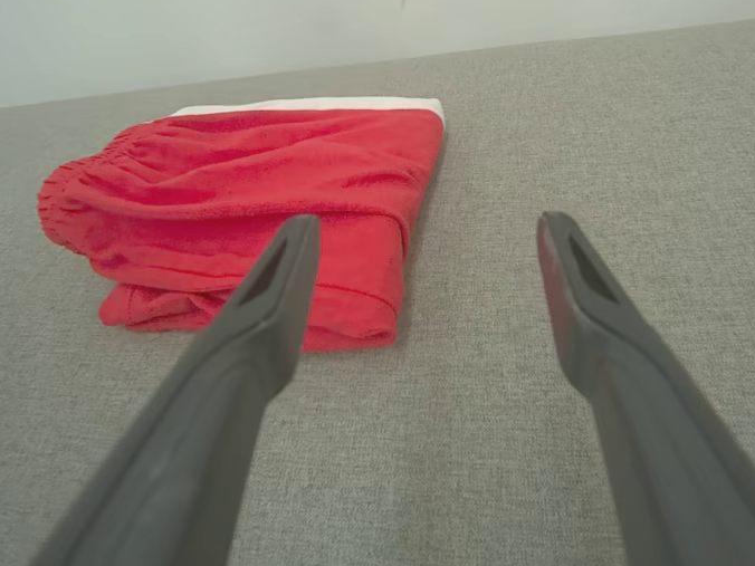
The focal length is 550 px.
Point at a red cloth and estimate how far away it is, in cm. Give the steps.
Pixel: (171, 205)
Opposite edges: (42, 223), (412, 223)
Apparent size = 412 − 42 = 370 px
Real size ≈ 17.0 cm
Depth = focal length × real size / apparent size = 550 × 17.0 / 370 = 25.3 cm
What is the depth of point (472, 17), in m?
0.588
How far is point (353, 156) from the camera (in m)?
0.251
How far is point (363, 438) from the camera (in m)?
0.201
